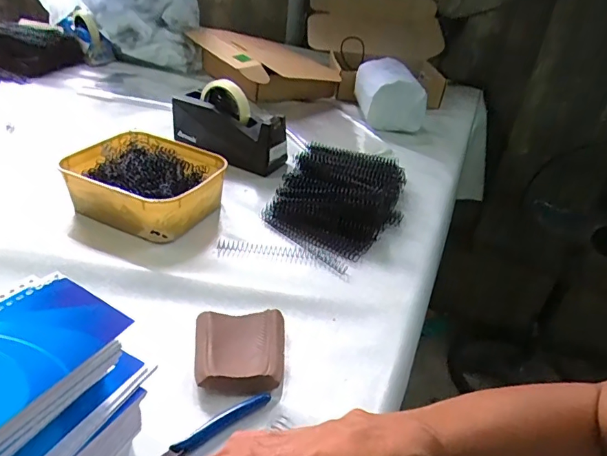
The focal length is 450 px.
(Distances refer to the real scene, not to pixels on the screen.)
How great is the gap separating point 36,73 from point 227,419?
101.9cm

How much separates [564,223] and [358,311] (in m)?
0.852

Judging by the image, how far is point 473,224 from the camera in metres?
1.554

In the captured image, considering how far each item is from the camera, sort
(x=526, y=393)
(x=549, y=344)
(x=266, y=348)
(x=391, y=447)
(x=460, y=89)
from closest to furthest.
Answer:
(x=391, y=447) < (x=526, y=393) < (x=266, y=348) < (x=460, y=89) < (x=549, y=344)

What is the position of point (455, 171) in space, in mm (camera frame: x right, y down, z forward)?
(300, -112, 889)

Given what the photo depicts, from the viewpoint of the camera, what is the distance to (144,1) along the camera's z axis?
112.8 centimetres

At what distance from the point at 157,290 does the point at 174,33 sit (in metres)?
0.856

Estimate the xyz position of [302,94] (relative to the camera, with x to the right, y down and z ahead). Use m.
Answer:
(-0.002, -0.313, 1.064)

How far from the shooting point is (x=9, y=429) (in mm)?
248

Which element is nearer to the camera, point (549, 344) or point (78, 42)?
point (78, 42)

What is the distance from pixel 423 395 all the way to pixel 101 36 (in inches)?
55.11

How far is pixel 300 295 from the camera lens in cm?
53.1

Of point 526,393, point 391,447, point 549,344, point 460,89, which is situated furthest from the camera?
point 549,344

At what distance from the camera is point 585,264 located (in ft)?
3.804

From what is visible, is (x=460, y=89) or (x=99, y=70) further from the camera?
(x=460, y=89)

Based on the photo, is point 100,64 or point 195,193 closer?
point 195,193

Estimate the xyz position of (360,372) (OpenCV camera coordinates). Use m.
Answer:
(0.056, 0.143, 0.448)

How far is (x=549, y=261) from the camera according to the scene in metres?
1.422

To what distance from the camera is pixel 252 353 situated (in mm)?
434

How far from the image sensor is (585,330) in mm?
1433

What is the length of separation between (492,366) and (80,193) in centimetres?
144.5

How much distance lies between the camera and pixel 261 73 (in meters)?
0.978

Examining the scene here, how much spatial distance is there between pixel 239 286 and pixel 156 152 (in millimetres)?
278
